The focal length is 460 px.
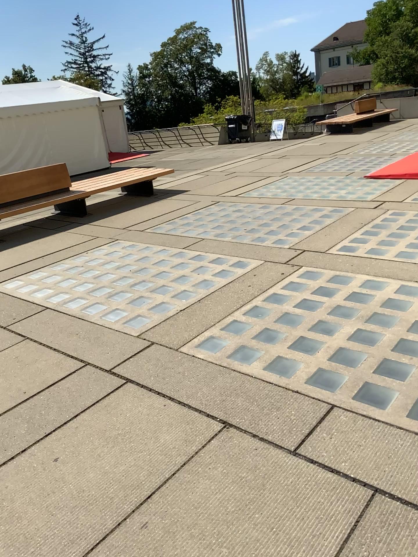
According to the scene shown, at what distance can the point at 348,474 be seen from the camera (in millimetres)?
1890

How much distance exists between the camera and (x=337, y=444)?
2055mm

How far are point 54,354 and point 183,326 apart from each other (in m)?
0.90

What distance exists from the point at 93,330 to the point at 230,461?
1730 millimetres

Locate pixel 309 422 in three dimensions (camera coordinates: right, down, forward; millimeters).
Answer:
(483, 715, 2209)

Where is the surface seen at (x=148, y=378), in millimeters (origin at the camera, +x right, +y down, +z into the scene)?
(-357, 633, 2756)

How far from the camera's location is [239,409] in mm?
2373

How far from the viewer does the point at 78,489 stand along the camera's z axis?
1.99 m

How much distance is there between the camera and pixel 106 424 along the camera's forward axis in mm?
2387

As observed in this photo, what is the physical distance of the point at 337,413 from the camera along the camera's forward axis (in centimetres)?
223

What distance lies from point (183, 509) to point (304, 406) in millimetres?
806

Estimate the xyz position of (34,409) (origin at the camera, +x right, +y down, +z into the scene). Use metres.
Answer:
(-0.97, 0.76, 2.59)

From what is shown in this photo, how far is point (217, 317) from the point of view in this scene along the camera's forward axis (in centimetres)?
343

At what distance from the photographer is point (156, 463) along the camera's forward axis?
6.83 feet

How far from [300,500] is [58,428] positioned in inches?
50.5

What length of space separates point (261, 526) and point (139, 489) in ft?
1.78

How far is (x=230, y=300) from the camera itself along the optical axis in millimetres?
3744
